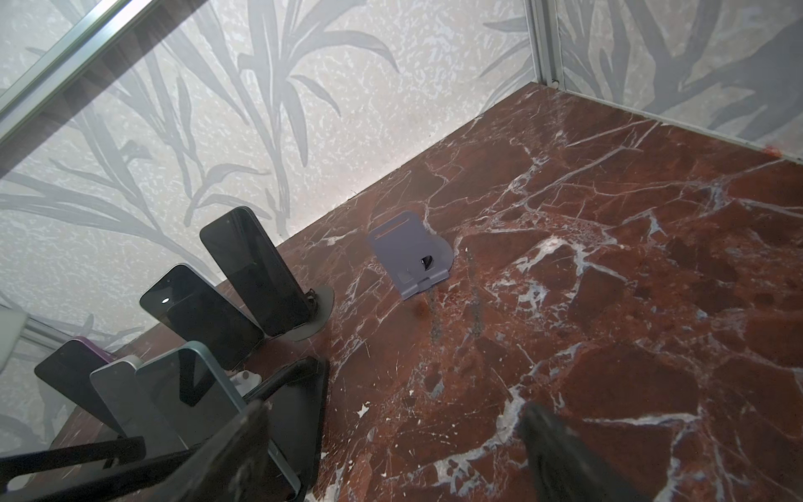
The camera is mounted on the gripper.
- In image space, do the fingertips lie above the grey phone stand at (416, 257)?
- No.
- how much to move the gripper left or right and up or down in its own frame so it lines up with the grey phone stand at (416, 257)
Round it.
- It's 1 inch to the right and 2 inches down.
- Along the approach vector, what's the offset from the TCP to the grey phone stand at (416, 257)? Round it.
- 8 inches or so.
